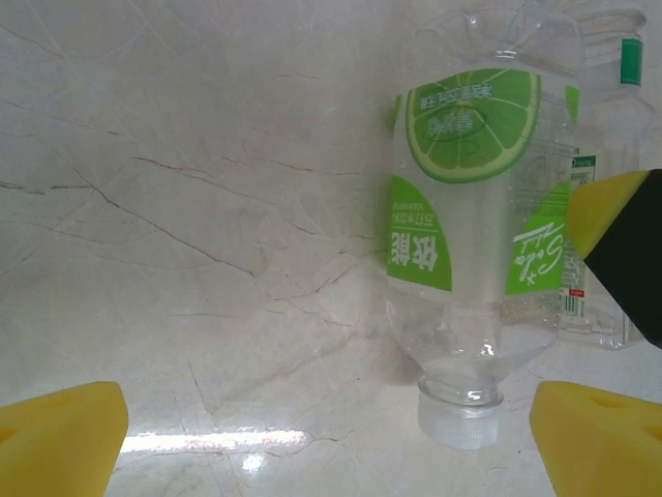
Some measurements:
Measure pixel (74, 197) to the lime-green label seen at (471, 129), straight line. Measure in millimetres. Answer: Looks like 123 millimeters.
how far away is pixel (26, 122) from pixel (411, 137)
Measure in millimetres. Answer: About 119 millimeters.
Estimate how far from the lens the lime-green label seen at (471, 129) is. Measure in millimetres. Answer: That's 129 millimeters.
